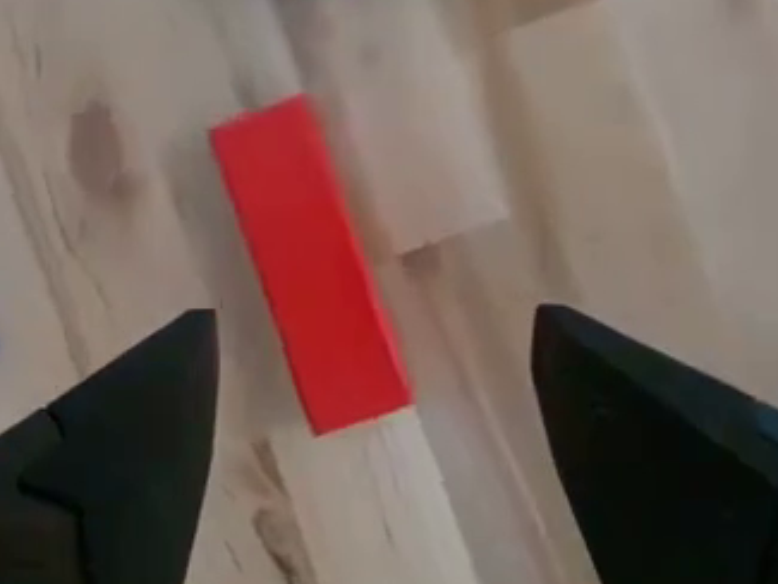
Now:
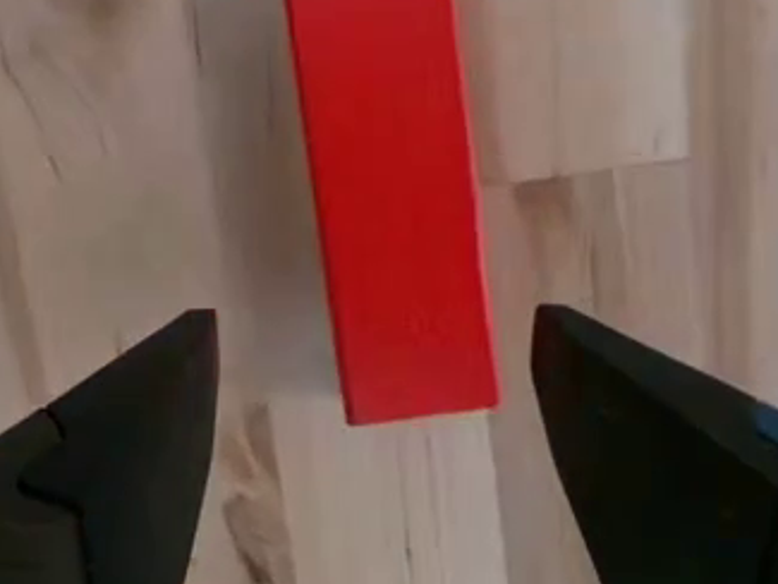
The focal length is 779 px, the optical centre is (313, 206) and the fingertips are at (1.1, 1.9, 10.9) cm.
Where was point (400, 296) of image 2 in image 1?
[328, 339]
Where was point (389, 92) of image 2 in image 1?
[292, 212]
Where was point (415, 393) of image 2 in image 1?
[354, 404]
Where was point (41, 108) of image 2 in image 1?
[92, 266]
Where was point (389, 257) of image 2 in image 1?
[314, 315]
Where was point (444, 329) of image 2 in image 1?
[364, 357]
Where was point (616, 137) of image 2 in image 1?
[459, 212]
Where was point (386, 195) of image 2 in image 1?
[304, 276]
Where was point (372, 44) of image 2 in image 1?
[276, 184]
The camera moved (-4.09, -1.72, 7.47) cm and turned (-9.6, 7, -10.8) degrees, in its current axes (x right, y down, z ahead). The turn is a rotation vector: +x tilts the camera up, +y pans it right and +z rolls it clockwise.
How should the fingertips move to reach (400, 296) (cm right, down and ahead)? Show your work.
Match in image 1: (328, 339)
Lens distortion: small
Without the rotation = (328, 339) rotated by (9.6, -7, 10.8) degrees = (221, 200)
Shift in x = 221 - 400 = -179 px
Pixels from centre = 221 - 313 = -92 px
Depth = (focal length * move right - pixels from centre * move ahead) / shift = (779 * (-4.09) - (-92) * 7.47) / (-179) = (-3186.11 - (-687.24)) / (-179) = -2498.87 / (-179) = 14.0 cm
Right of the camera = (x - centre x) * depth / focal length = (400 - 313) * 14.0 / 779 = 1.6 cm
Down from the camera = (y - centre y) * depth / focal length = (296 - 206) * 14.0 / 779 = 1.6 cm
From the fingertips = (right, down, depth) - fingertips = (1.6, 1.6, 14.0) - (1.1, 1.9, 10.9) = (0.5, -0.3, 3.1) cm
Between the fingers? no
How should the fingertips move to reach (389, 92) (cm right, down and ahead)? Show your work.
Match in image 1: (292, 212)
Lens distortion: small
Without the rotation = (292, 212) rotated by (9.6, -7, 10.8) degrees = (207, 67)
Shift in x = 207 - 389 = -182 px
Pixels from centre = 207 - 313 = -106 px
Depth = (focal length * move right - pixels from centre * move ahead) / shift = (779 * (-4.09) - (-106) * 7.47) / (-182) = (-3186.11 - (-791.82)) / (-182) = -2394.29 / (-182) = 13.2 cm
Right of the camera = (x - centre x) * depth / focal length = (389 - 313) * 13.2 / 779 = 1.3 cm
Down from the camera = (y - centre y) * depth / focal length = (92 - 206) * 13.2 / 779 = -1.9 cm
From the fingertips = (right, down, depth) - fingertips = (1.3, -1.9, 13.2) - (1.1, 1.9, 10.9) = (0.2, -3.8, 2.3) cm
Between the fingers? no
